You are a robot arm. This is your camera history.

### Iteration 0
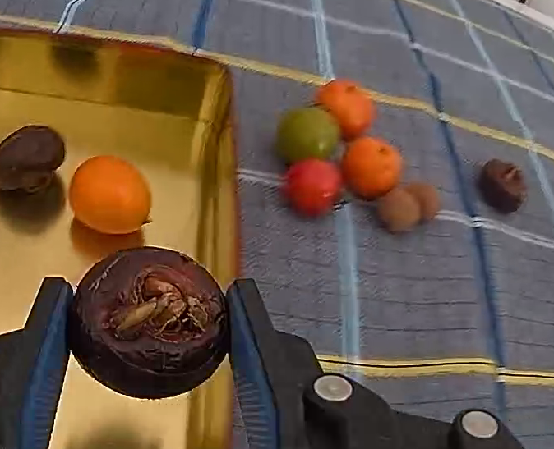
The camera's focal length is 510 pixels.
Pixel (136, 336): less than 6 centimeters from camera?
nope

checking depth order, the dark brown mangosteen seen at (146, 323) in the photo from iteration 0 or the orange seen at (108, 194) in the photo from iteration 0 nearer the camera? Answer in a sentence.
Of the dark brown mangosteen seen at (146, 323) in the photo from iteration 0 and the orange seen at (108, 194) in the photo from iteration 0, the camera is closer to the dark brown mangosteen.


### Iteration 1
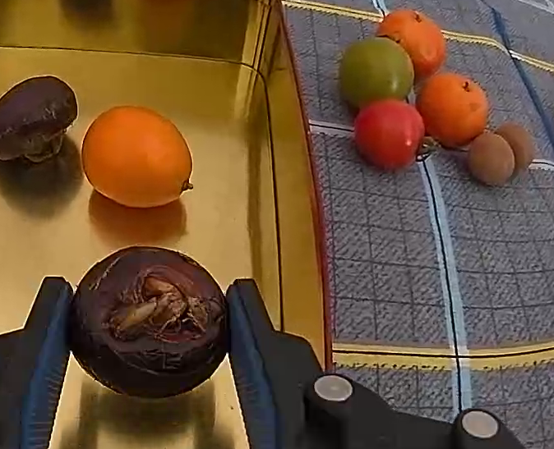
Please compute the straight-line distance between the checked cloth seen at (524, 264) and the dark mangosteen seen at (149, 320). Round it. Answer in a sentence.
The segment joining the checked cloth seen at (524, 264) and the dark mangosteen seen at (149, 320) has a length of 18 centimeters.

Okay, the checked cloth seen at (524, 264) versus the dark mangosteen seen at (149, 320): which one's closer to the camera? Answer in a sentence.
Of the checked cloth seen at (524, 264) and the dark mangosteen seen at (149, 320), the lower depth value goes to the dark mangosteen.

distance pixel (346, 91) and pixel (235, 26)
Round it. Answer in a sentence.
The segment joining pixel (346, 91) and pixel (235, 26) has a length of 6 centimeters.

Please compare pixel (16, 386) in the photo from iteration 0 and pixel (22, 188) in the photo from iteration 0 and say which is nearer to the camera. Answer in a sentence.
In the depth comparison of pixel (16, 386) in the photo from iteration 0 and pixel (22, 188) in the photo from iteration 0, the closer one is pixel (16, 386) in the photo from iteration 0.

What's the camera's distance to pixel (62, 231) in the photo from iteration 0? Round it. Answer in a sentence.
Looking through the camera, pixel (62, 231) in the photo from iteration 0 is about 24 centimeters away.

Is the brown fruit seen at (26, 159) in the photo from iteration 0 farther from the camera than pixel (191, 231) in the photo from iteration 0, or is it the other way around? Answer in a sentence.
For the brown fruit seen at (26, 159) in the photo from iteration 0 versus pixel (191, 231) in the photo from iteration 0, the deeper object is pixel (191, 231) in the photo from iteration 0.

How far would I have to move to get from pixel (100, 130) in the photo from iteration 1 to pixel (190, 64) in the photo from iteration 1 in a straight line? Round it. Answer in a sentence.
Measured in 3D, the distance from pixel (100, 130) in the photo from iteration 1 to pixel (190, 64) in the photo from iteration 1 is 9 centimeters.

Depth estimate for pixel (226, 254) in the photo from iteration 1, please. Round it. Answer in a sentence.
From where the picture was taken, pixel (226, 254) in the photo from iteration 1 is about 19 centimeters away.

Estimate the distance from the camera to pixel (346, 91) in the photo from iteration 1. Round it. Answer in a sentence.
Pixel (346, 91) in the photo from iteration 1 lies at roughly 24 centimeters from the camera.

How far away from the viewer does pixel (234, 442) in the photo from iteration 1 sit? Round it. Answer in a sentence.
The scene depth at pixel (234, 442) in the photo from iteration 1 is 15 centimeters.

